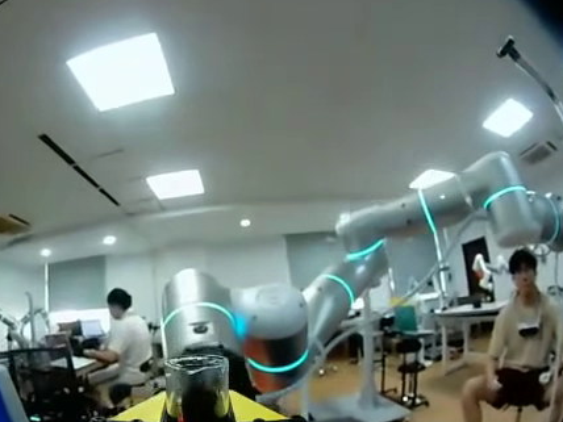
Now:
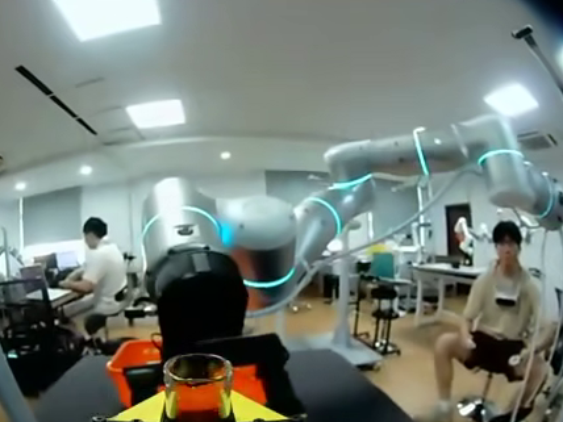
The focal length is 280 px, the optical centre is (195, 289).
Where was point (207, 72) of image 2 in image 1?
[221, 141]
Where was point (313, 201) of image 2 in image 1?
[327, 278]
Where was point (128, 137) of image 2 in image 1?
[150, 208]
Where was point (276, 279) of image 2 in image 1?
[292, 362]
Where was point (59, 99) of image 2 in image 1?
[82, 169]
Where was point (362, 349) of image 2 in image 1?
[389, 405]
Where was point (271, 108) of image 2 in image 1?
[285, 172]
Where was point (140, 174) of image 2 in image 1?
[162, 244]
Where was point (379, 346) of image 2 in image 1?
[407, 400]
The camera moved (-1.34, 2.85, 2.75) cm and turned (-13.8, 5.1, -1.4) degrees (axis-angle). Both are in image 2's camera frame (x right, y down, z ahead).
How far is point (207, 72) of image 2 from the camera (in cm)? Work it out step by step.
In image 1: (221, 141)
Lens distortion: too large to triangulate
Estimated depth ≈ 196.6 cm
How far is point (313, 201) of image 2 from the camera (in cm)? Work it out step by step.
In image 1: (327, 278)
Lens distortion: too large to triangulate
Estimated depth ≈ 47.8 cm
